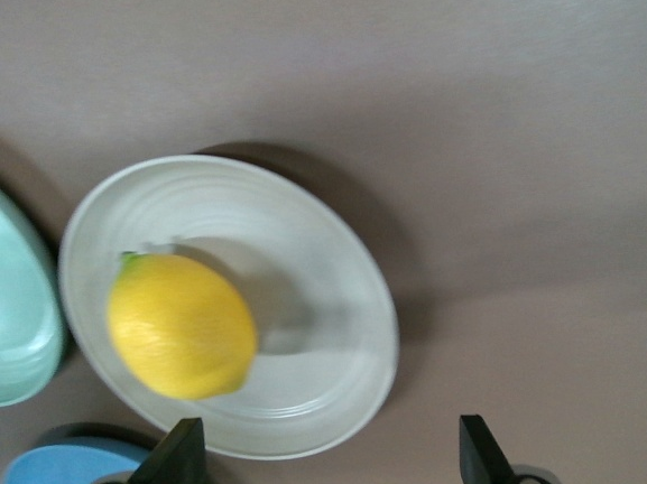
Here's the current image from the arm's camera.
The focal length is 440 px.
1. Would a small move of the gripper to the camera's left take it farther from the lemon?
no
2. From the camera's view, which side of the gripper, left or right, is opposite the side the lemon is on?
right
